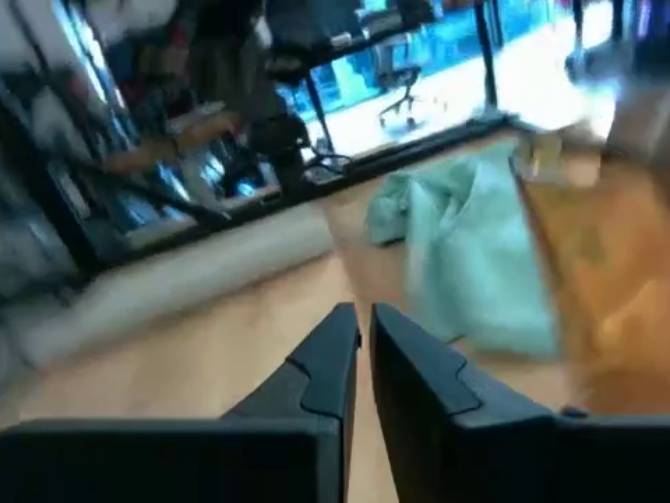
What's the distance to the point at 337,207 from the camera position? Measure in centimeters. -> Looks like 66.7 cm.
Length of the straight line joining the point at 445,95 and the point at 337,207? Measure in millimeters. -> 3665 mm
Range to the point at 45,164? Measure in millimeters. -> Roughly 691 mm.
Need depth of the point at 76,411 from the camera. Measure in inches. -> It's 17.3 in away.
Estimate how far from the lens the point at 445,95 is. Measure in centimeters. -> Roughly 395.5 cm.
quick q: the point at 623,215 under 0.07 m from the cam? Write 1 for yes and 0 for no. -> 0
